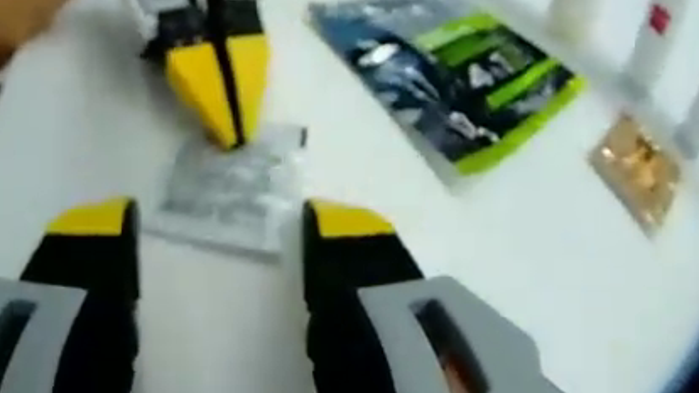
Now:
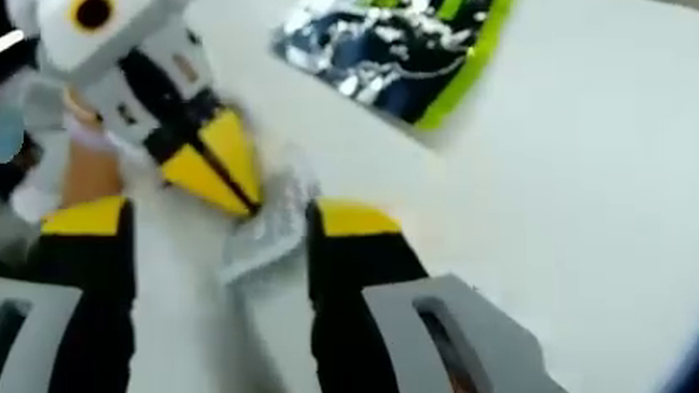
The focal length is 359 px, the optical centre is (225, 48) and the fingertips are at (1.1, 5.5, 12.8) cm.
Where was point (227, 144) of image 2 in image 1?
[250, 65]
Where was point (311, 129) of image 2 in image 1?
[332, 109]
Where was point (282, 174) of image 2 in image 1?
[277, 129]
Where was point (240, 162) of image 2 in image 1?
[252, 90]
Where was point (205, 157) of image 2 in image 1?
[221, 64]
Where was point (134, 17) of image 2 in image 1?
out of view
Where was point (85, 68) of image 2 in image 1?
out of view
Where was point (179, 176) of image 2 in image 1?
[186, 68]
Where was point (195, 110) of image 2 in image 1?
[232, 11]
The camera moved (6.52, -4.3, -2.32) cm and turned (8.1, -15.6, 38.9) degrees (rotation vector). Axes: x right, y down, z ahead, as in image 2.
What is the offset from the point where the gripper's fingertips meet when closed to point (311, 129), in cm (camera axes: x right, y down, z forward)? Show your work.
Same point in image 1: (332, 109)
Lens distortion: small
Corrected for the turn = (332, 109) rotated by (-8.1, 15.6, -38.9) degrees = (483, 40)
Parallax in x = 483 - 311 = 172 px
Pixels from centre = 483 - 225 = 258 px
Depth = (focal length * move right - pixels from centre * move ahead) / parallax = (359 * 6.52 - 258 * (-2.32)) / 172 = (2340.68 - (-598.56)) / 172 = 2939.24 / 172 = 17.1 cm
Right of the camera ≈ 4.3 cm
Down from the camera ≈ 4.0 cm
Offset = (right, down, depth) - fingertips = (4.3, 4.0, 17.1) - (1.1, 5.5, 12.8) = (3.2, -1.5, 4.3) cm
If I closed now, would that point be between the fingertips? no
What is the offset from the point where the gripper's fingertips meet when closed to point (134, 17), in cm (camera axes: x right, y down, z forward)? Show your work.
Same point in image 1: out of view, so can't triangulate
Estimated depth ≈ 21.0 cm
Right of the camera = (x - centre x) * depth / focal length = (134 - 225) * 21.0 / 359 = -5.3 cm
Down from the camera = (y - centre y) * depth / focal length = (17 - 48) * 21.0 / 359 = -1.8 cm
Offset = (right, down, depth) - fingertips = (-5.3, -1.8, 21.0) - (1.1, 5.5, 12.8) = (-6.4, -7.3, 8.2) cm
If I closed now, would that point be between the fingertips? no
